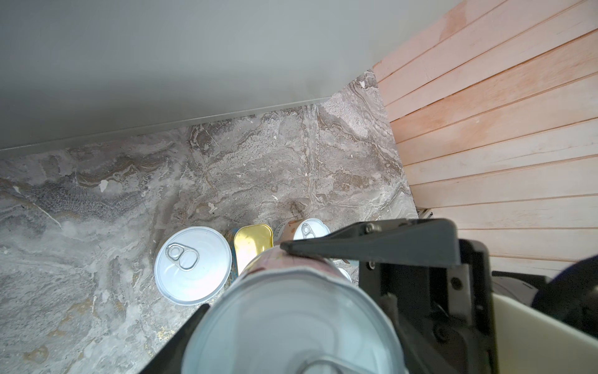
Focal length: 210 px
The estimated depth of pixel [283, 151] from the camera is thirty-seven centimetres.
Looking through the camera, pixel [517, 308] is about nine centimetres away.
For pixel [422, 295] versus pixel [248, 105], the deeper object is pixel [248, 105].
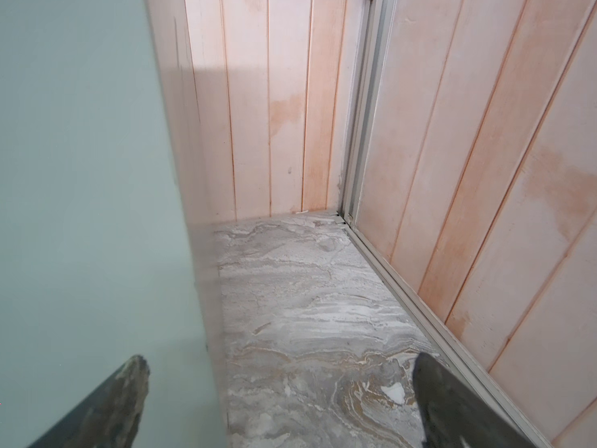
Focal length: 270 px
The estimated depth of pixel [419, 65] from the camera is thirty-eight centimetres.
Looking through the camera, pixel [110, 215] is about eight centimetres away.
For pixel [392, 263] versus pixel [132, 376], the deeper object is pixel [392, 263].
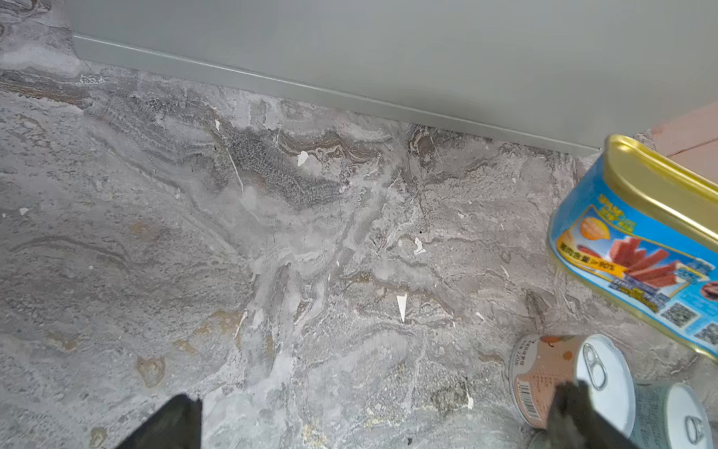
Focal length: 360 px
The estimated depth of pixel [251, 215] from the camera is twenty-four centimetres.
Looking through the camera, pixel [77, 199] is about twenty centimetres away.
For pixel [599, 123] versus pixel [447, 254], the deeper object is pixel [599, 123].
